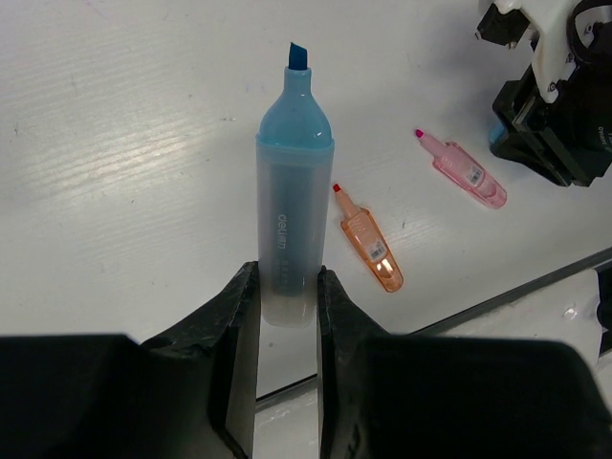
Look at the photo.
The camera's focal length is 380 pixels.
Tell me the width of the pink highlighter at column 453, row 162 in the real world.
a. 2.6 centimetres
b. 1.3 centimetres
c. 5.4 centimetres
a
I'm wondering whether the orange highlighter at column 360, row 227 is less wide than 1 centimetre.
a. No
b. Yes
a
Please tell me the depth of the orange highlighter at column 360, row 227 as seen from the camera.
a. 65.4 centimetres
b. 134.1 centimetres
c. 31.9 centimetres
c
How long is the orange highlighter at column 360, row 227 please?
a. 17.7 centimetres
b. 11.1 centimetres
b
